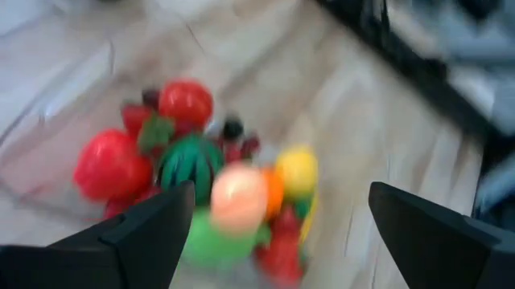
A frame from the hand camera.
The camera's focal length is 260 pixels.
Distance between end-effector fingertips and the orange fruit at (272, 177)?
(A) 15.4 centimeters
(B) 3.7 centimeters
(C) 7.6 centimeters
A
